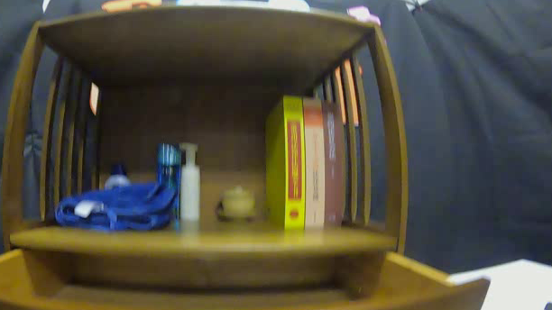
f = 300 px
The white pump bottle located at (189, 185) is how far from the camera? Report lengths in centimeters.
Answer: 67.1cm
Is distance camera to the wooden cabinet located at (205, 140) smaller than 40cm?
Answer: No
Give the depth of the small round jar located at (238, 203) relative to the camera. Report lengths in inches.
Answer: 25.7in
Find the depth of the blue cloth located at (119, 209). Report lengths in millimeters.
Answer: 422mm
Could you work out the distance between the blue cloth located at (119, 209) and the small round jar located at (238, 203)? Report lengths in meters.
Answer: 0.288m
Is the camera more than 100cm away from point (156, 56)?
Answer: No
